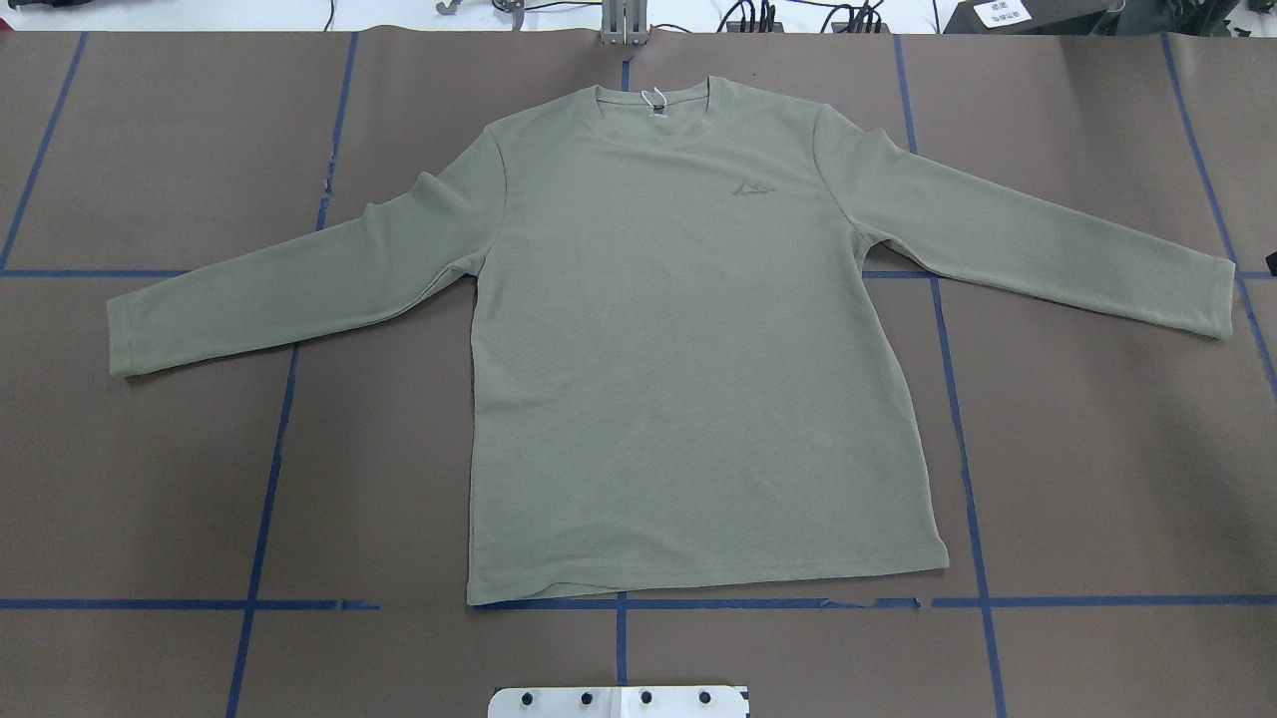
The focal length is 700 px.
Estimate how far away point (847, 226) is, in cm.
90.8
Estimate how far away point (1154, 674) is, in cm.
73.8
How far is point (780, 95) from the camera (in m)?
0.99
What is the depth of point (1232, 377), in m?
0.86
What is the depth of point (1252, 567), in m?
0.78
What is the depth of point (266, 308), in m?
0.87
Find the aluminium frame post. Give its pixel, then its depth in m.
(623, 22), 0.992 m
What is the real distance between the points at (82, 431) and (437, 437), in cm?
41.5
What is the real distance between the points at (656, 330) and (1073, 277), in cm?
54.4
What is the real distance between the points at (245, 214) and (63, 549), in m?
0.45
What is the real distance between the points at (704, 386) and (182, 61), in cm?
89.9
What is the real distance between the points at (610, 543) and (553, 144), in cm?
54.7
